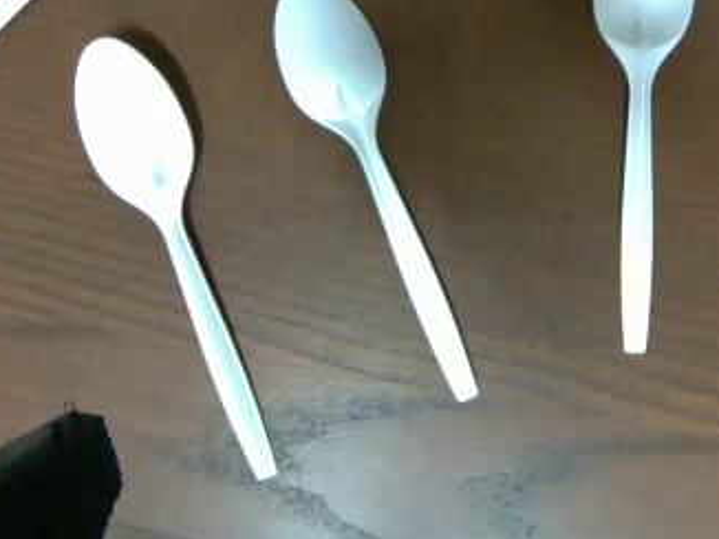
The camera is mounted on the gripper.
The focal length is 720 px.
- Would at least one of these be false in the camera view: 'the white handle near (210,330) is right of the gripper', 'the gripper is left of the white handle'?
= yes
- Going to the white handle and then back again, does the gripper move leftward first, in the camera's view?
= yes
